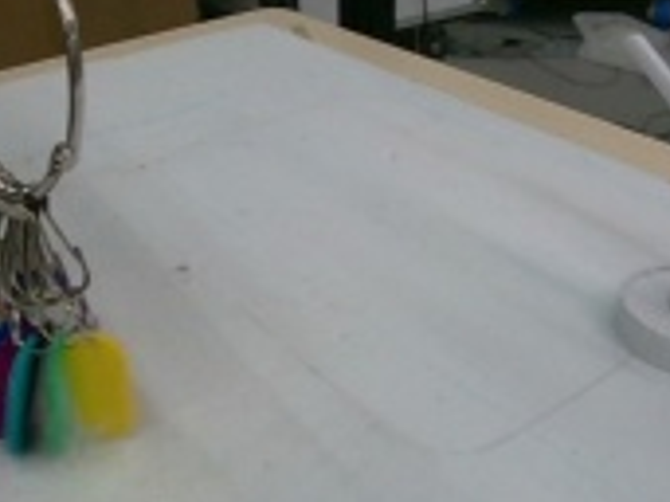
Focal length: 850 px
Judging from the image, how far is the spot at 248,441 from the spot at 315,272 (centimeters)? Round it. 11
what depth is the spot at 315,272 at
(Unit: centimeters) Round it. 39
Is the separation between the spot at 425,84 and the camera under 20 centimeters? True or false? False.
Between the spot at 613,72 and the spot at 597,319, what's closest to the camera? spot at 597,319
